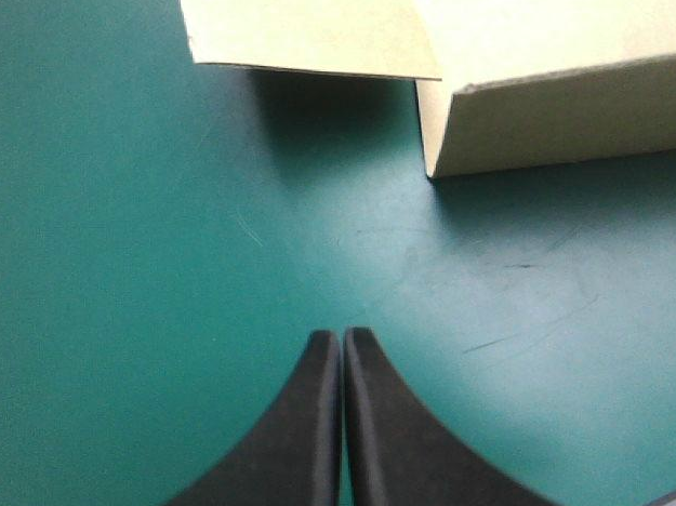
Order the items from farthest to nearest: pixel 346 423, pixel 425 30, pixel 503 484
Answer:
pixel 425 30 → pixel 346 423 → pixel 503 484

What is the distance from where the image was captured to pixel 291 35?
0.521ft

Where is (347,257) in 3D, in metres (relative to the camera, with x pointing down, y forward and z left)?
(0.002, 0.202, -0.004)

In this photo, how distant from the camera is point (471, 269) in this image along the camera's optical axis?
0.643 feet

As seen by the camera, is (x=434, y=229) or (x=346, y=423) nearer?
(x=346, y=423)

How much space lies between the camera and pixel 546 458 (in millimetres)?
182

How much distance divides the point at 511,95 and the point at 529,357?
0.307ft

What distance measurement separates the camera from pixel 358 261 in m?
0.201

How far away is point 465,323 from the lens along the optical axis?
193mm

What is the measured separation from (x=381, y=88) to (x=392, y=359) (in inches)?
4.19

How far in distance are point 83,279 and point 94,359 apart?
0.032 metres

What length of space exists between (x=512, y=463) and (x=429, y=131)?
115 millimetres

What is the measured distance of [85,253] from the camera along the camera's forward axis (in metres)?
0.215

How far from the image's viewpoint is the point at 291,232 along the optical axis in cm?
20.7

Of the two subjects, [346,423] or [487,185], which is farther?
[487,185]

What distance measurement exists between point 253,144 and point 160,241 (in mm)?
54

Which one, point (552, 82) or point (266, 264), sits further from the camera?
point (266, 264)

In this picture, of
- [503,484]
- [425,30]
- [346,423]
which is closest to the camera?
[503,484]

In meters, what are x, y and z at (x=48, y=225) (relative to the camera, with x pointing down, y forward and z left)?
(-0.011, 0.219, 0.118)

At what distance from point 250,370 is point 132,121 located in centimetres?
11.5

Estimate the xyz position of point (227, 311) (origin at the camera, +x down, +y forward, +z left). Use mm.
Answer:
(22, 204, 42)

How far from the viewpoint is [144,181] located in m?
0.218

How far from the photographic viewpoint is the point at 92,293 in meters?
0.211
